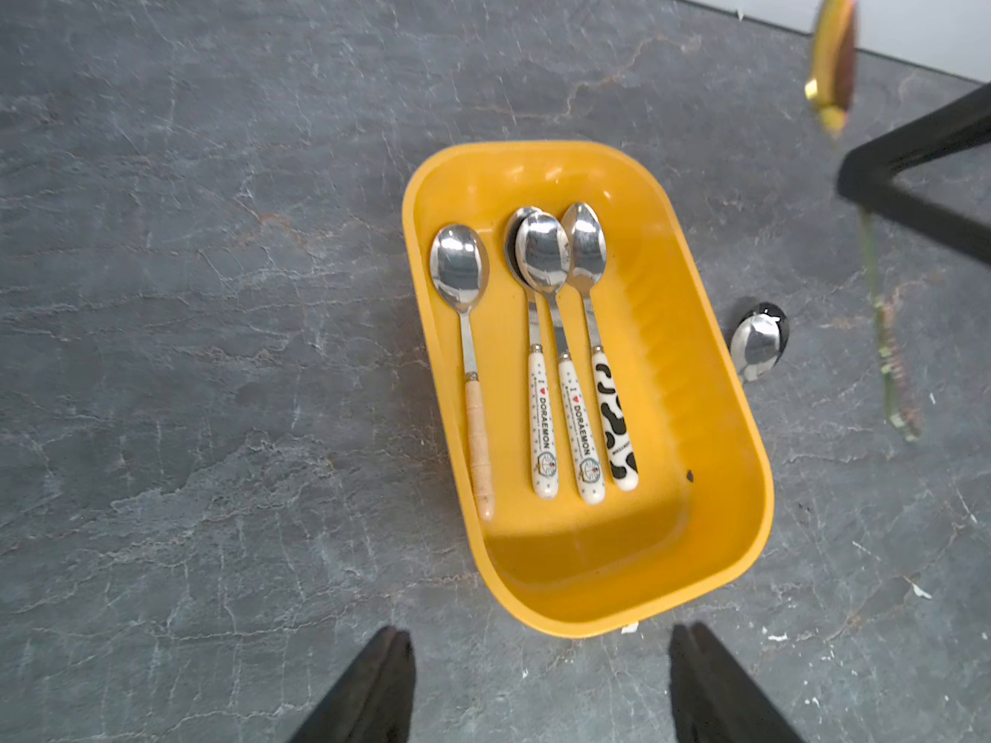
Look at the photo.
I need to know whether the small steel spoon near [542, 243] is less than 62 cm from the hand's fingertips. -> Yes
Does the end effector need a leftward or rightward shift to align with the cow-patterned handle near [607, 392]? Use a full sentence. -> To bring the tool in line with the cow-patterned handle near [607, 392], nudge it right.
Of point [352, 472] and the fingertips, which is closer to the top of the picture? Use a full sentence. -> Point [352, 472] is closer to the top edge than the fingertips.
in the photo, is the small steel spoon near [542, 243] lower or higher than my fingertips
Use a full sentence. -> The small steel spoon near [542, 243] is higher in the photo.
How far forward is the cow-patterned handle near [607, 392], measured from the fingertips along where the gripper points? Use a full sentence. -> The remaining forward travel before the fingers are even with the cow-patterned handle near [607, 392] is 21.2 cm.
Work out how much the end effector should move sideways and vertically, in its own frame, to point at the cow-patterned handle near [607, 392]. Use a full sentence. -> Aligning the claw with the cow-patterned handle near [607, 392] in the end effector's frame takes 4.2 cm to the right and 7.1 cm down.
